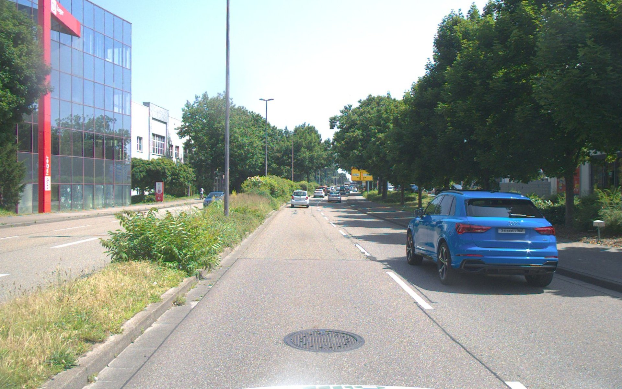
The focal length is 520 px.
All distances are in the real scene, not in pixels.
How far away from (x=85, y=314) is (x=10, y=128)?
26801mm

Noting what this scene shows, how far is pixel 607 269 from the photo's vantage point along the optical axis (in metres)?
10.3

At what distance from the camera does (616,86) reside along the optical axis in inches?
433

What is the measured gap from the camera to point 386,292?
8.28 metres

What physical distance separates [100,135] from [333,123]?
79.3 feet

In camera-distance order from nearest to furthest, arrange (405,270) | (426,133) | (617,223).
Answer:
(405,270) < (617,223) < (426,133)

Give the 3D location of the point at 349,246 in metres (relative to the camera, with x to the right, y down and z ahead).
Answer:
(0.99, 1.58, 15.66)

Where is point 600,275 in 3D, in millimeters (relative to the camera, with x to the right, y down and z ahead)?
(5204, 1459, 9588)

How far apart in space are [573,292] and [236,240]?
885cm

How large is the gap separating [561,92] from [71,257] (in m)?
11.9

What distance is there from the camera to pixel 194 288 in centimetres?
828

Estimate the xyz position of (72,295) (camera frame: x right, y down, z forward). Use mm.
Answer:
(-2745, 1120, 5898)

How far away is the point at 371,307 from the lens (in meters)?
7.24

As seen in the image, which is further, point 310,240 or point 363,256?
point 310,240

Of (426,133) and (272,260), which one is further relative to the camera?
(426,133)

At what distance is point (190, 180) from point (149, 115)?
40.5 ft

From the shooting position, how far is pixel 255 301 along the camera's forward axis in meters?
7.51

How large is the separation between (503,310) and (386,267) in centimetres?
409

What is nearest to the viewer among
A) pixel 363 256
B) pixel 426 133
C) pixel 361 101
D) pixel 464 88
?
pixel 363 256

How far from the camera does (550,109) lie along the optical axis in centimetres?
1239

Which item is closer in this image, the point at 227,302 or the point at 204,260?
the point at 227,302

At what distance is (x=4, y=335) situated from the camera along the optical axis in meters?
4.49

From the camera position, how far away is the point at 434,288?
28.7 feet
